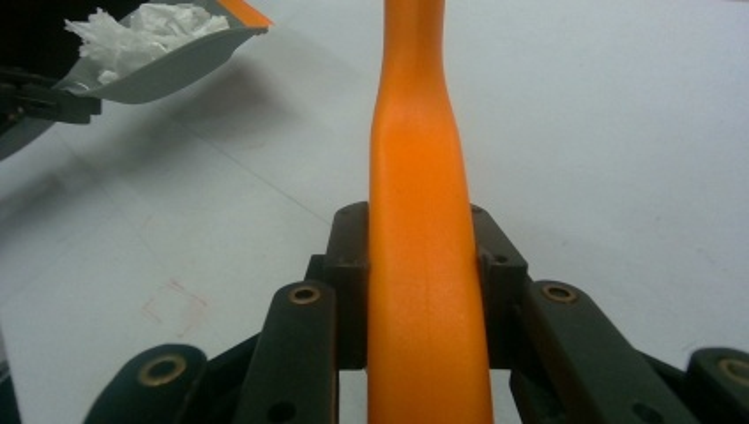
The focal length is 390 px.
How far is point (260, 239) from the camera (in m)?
0.26
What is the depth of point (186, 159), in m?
0.33
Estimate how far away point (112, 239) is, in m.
0.30
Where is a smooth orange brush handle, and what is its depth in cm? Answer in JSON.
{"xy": [428, 373], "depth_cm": 6.8}
